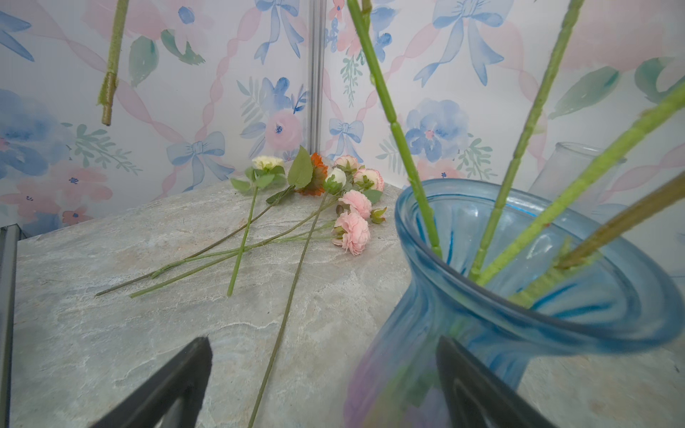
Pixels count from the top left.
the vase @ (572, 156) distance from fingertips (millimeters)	391
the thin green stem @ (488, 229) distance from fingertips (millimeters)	113
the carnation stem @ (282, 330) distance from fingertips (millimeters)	229
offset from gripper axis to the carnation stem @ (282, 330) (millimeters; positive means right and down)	[-50, 170]
